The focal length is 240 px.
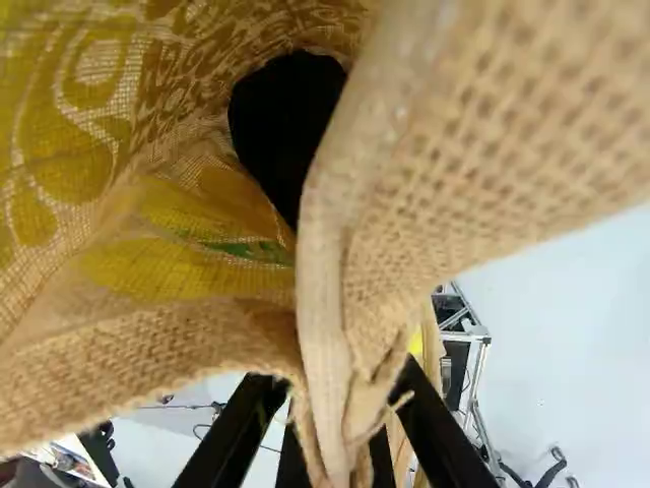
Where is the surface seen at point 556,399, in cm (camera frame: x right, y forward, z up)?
(120.8, 130.0, -77.7)

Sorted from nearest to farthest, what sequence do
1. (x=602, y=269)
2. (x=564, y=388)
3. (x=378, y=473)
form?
(x=378, y=473)
(x=602, y=269)
(x=564, y=388)

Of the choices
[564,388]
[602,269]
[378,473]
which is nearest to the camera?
[378,473]

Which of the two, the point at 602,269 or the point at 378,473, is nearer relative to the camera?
the point at 378,473

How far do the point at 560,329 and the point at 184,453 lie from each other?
2.839m

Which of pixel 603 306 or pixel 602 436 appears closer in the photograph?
pixel 603 306

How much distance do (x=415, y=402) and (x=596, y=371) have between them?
1.780 metres

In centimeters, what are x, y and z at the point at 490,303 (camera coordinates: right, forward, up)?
(76.1, 118.6, -23.3)

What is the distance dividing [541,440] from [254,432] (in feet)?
6.835

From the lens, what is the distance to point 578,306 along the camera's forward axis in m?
1.107

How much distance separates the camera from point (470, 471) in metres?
0.080

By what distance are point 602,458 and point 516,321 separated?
1149 millimetres

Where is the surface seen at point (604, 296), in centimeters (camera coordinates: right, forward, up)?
(121.6, 106.8, -18.2)

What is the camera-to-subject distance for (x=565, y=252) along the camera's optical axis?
103.7 cm

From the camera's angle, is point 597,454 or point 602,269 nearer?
point 602,269

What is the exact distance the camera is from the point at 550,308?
113.6 cm

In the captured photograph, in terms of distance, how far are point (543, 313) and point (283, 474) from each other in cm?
149.2

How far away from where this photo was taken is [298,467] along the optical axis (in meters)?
0.081

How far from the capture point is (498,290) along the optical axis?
115.5cm

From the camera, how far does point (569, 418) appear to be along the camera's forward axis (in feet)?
4.348

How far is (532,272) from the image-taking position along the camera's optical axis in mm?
1094

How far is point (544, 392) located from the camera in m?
1.299

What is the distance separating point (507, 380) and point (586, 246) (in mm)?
787
